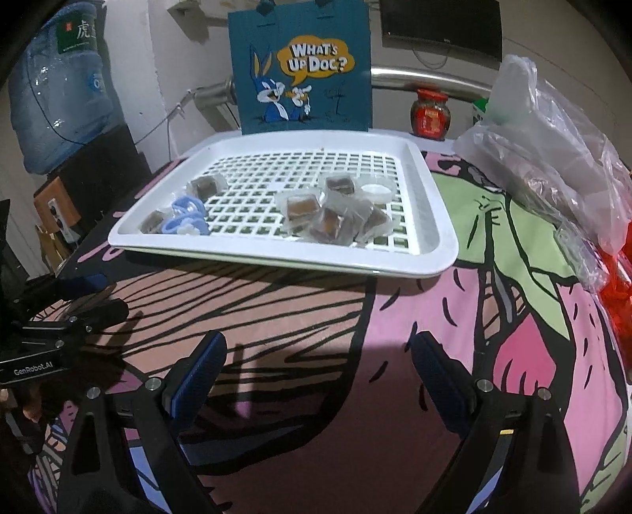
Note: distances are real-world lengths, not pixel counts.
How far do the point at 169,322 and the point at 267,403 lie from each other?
3.86 inches

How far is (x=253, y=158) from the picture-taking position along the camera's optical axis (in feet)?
1.050

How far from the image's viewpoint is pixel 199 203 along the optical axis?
210mm

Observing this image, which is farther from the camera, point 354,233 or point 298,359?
point 354,233

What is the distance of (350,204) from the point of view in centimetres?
16.2

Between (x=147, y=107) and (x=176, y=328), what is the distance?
1.813ft

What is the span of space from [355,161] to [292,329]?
9.05 inches

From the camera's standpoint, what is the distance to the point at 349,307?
0.513 feet

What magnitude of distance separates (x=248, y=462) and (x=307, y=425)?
39mm

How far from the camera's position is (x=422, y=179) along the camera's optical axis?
202 mm

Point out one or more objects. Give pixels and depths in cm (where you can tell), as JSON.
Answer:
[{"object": "teal cartoon tote bag", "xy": [300, 67], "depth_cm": 33.6}, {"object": "clear plastic bag", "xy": [552, 157]}, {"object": "white slotted tray", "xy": [442, 221], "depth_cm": 15.7}, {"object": "small white lid", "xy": [377, 190], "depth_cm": 22.7}, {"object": "red jar", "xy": [430, 115], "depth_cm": 36.5}, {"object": "water bottle", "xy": [59, 82]}]

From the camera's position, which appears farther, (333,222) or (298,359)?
(333,222)

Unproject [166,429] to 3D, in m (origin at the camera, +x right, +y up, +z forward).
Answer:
(-0.042, -0.045, 0.045)

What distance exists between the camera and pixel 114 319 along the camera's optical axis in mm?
129

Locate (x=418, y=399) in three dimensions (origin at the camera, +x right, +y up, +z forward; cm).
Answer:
(5.4, -7.3, 10.9)

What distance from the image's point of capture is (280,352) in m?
0.137

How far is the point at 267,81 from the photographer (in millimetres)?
360

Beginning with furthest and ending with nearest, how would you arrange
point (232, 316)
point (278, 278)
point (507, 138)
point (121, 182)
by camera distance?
point (121, 182)
point (507, 138)
point (278, 278)
point (232, 316)
